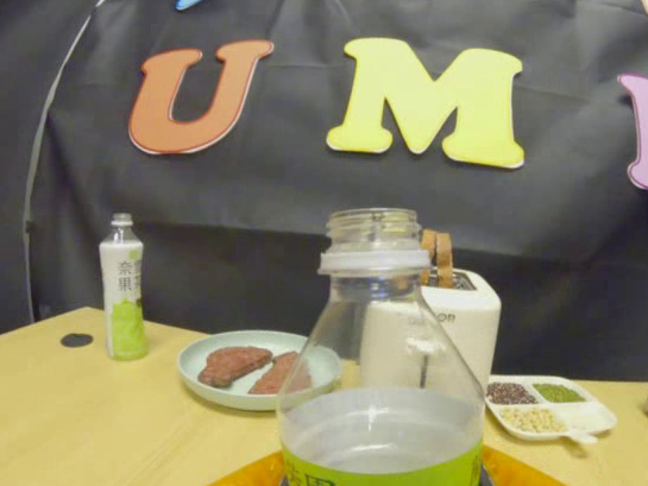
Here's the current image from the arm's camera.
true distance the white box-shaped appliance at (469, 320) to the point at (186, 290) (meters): 0.551
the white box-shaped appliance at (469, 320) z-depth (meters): 0.266
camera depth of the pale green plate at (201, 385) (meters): 0.351
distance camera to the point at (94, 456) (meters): 0.227
